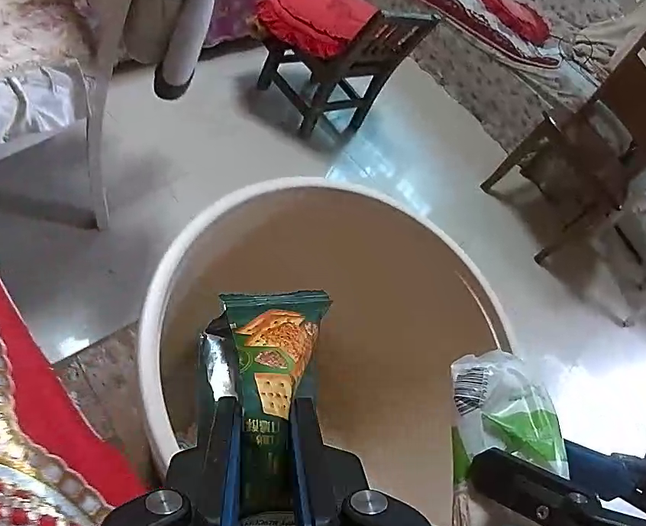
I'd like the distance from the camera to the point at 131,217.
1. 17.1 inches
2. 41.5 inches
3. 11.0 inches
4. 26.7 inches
2.
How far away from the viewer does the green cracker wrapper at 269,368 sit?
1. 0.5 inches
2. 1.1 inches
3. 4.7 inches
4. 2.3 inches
3.
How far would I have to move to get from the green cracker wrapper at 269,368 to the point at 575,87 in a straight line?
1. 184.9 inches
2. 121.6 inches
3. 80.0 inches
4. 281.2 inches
3.
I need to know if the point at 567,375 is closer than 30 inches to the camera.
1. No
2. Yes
1.
